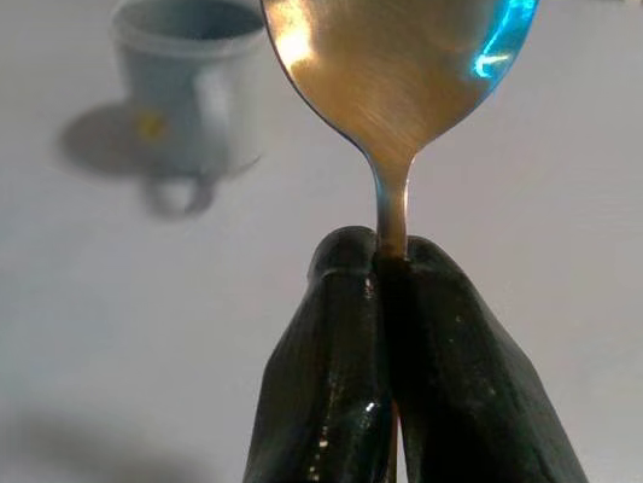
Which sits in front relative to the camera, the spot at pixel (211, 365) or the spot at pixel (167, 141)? the spot at pixel (211, 365)
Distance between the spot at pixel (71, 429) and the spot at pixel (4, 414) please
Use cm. 2.5 cm
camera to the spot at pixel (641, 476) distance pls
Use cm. 17.7 cm
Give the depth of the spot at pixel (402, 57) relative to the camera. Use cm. 10.0 cm
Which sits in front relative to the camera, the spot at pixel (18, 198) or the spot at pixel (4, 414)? the spot at pixel (4, 414)
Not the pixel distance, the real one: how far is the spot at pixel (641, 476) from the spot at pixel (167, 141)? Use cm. 24.3 cm
